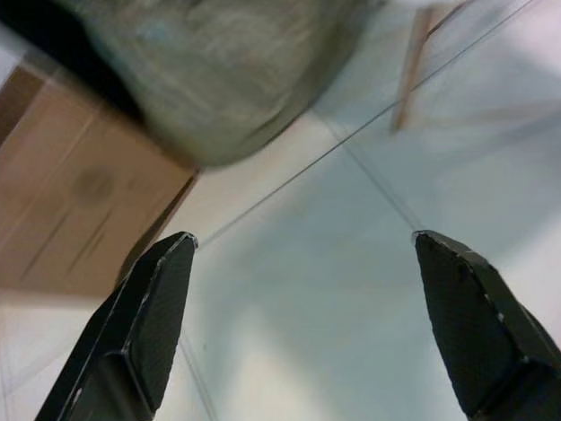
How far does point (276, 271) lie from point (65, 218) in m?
0.444

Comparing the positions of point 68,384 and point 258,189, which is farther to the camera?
point 258,189

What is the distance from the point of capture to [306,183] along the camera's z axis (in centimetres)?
83.7

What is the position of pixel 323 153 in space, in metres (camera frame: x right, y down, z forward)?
(0.100, -0.131, 0.836)

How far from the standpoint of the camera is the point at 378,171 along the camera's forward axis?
2.549ft

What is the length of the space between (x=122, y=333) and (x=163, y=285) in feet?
0.050

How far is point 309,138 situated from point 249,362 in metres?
0.519

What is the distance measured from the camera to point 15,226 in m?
0.655

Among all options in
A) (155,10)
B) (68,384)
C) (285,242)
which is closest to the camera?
(68,384)

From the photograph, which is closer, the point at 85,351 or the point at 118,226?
the point at 85,351

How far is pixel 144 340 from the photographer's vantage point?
0.072 meters

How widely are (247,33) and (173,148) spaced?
334 millimetres

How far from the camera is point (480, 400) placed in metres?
0.077

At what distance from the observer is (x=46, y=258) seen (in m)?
0.744

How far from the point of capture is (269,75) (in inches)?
26.55

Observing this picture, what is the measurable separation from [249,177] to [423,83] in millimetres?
453

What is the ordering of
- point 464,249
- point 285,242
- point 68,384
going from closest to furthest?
point 68,384
point 464,249
point 285,242

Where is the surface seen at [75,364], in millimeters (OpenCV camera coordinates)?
(-37, 28, 65)

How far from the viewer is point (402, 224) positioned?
28.39 inches

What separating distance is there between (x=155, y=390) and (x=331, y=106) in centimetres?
84.6

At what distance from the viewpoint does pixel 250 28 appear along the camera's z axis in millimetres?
622

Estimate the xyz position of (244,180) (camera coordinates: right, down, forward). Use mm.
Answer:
(-89, -74, 908)

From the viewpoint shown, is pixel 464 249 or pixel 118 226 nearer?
pixel 464 249
